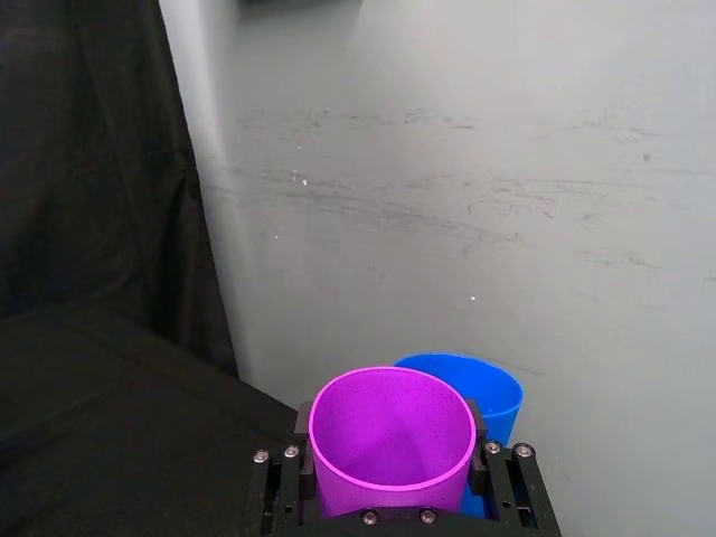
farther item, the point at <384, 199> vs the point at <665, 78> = point at <384, 199>
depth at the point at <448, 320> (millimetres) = 678
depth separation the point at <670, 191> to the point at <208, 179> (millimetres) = 482
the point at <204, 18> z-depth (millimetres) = 801
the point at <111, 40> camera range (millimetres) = 700
